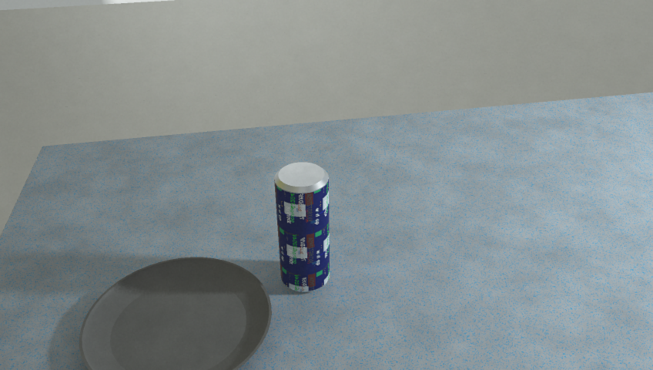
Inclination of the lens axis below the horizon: 33 degrees
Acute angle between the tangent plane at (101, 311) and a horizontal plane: 26 degrees
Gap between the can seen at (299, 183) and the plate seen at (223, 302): 2.3 cm
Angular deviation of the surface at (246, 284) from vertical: 67 degrees
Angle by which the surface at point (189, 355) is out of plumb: 90 degrees
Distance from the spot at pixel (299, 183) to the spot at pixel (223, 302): 15.7 cm
